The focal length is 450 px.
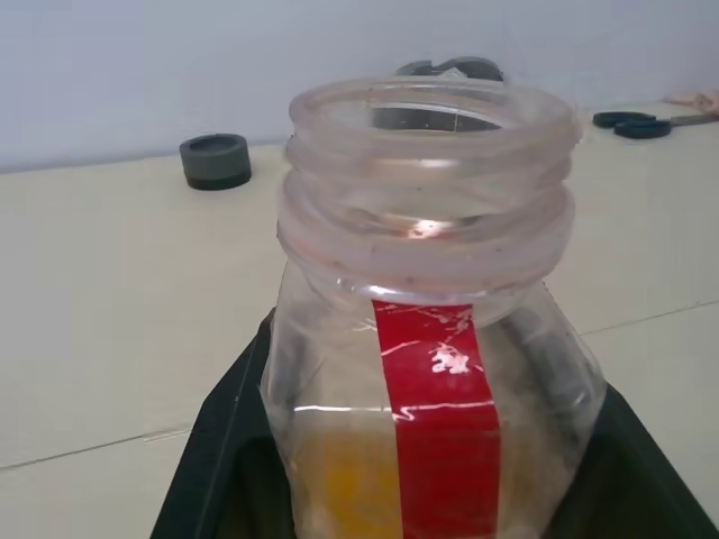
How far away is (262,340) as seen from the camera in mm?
76

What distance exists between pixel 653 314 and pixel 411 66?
38.3 cm

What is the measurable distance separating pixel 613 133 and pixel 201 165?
19.06 inches

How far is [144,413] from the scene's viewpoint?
0.695 ft

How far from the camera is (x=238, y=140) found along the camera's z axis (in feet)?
1.41

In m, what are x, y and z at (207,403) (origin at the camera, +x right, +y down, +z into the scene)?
(-0.024, 0.020, 0.069)

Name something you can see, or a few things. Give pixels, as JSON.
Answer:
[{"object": "bottle", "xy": [434, 370]}]

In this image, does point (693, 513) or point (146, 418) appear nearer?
point (693, 513)

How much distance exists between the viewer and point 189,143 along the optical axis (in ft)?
1.42

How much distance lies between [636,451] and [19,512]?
0.22 meters

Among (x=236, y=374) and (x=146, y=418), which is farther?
(x=146, y=418)

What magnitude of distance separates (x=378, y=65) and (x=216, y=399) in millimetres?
515

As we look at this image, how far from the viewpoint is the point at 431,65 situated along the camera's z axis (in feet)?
1.69

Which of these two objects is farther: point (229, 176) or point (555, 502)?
point (229, 176)

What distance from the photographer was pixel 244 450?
0.198 ft

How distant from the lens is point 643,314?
0.26m

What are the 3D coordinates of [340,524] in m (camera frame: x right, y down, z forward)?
(-0.003, 0.038, 0.066)

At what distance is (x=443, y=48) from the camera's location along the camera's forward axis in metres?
0.53
